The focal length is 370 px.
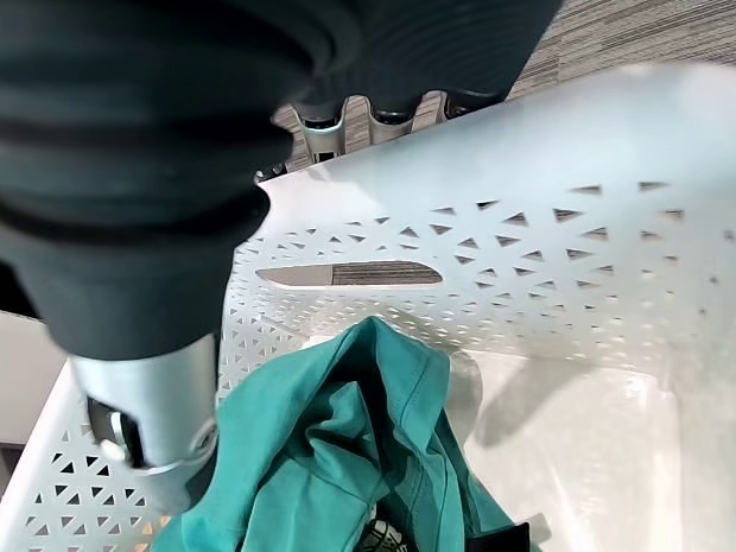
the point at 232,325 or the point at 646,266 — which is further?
the point at 232,325

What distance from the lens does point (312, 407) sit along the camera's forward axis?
0.603 ft

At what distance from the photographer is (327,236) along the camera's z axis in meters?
0.146

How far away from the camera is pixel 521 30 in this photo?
0.069m

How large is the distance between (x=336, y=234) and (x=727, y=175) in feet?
0.348

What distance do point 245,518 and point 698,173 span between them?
0.193m

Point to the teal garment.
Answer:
(337, 468)

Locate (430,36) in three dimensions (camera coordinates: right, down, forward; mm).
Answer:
(10, -40, 65)

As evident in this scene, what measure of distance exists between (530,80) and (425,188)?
78.1 cm

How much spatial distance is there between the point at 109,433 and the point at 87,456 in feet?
0.512

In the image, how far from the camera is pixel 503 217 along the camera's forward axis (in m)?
0.105

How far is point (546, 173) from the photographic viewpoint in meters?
0.091

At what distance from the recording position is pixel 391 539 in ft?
0.606

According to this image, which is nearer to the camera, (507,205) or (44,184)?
(44,184)

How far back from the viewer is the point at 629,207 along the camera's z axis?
9.1 centimetres

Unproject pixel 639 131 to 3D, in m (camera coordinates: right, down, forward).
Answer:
(0.056, -0.030, 0.081)

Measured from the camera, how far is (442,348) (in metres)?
0.256

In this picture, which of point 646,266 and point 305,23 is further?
point 646,266
